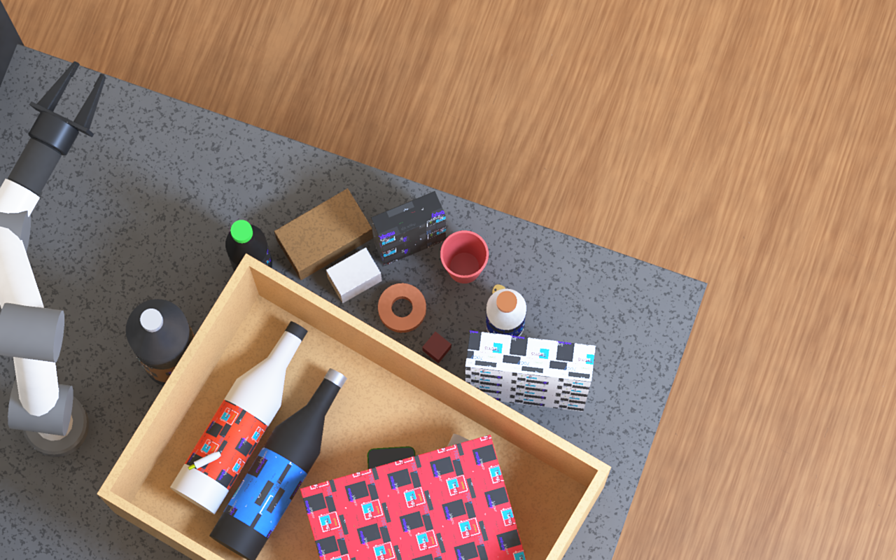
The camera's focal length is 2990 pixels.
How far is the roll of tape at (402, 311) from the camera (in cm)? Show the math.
True size ≈ 7.2 cm
Edge pixels: (402, 283), (402, 332)
Apparent size = 332 - 283 = 49 px
Depth = focal length × true size / apparent size = 2990 × 7.2 / 49 = 439.3 cm
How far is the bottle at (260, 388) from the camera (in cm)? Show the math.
True size ≈ 30.5 cm
Edge pixels: (191, 502), (299, 325)
Apparent size = √((299 - 191)² + (502 - 325)²) = 207 px
Depth = focal length × true size / apparent size = 2990 × 30.5 / 207 = 440.6 cm
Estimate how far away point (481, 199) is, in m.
5.244
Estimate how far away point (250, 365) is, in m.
4.443
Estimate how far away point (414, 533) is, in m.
4.280
